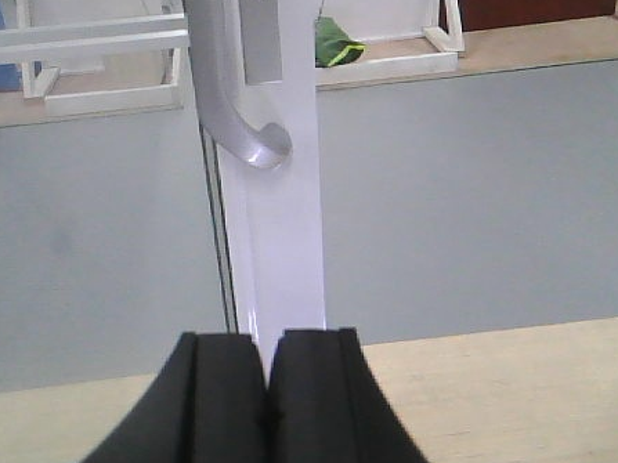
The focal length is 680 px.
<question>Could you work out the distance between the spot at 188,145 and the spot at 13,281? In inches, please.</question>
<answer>Best guess: 8.1 inches.</answer>
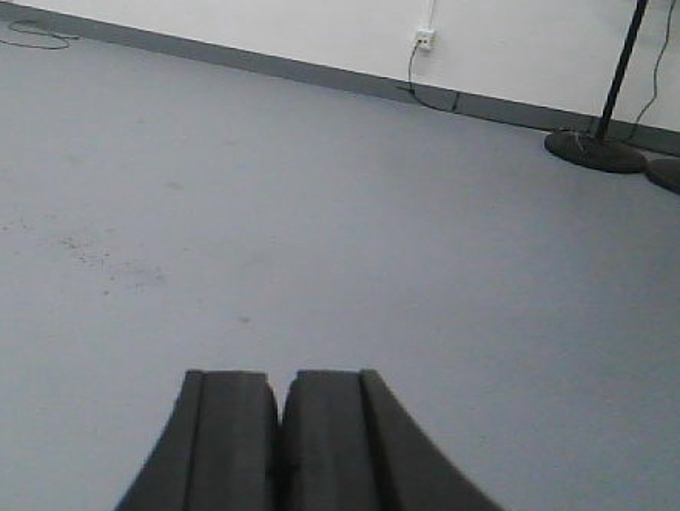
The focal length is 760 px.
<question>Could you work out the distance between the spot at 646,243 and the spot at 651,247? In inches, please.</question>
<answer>Best guess: 1.0 inches.</answer>
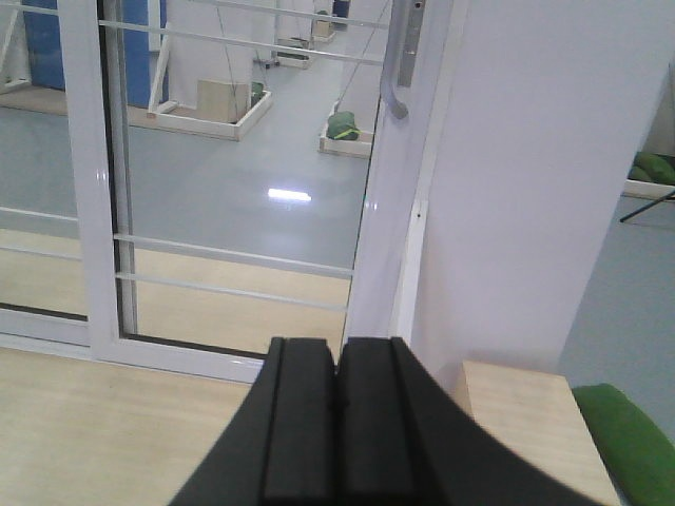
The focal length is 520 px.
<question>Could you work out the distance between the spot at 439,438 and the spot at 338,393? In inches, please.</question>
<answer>Best guess: 0.9 inches.</answer>
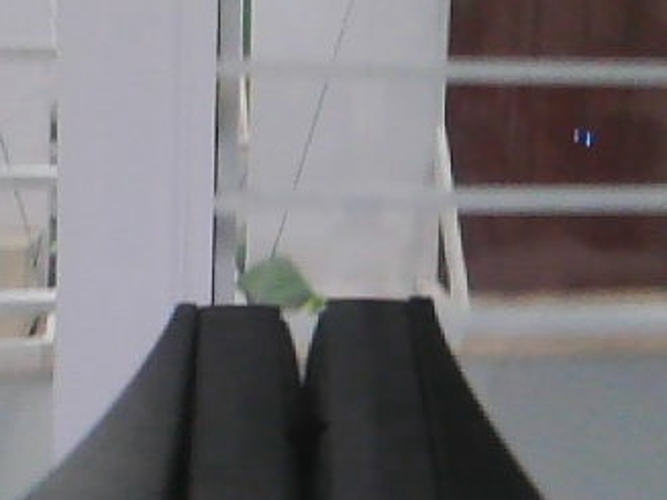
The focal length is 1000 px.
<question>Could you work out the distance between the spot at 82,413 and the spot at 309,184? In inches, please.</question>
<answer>Best guess: 6.4 inches.</answer>
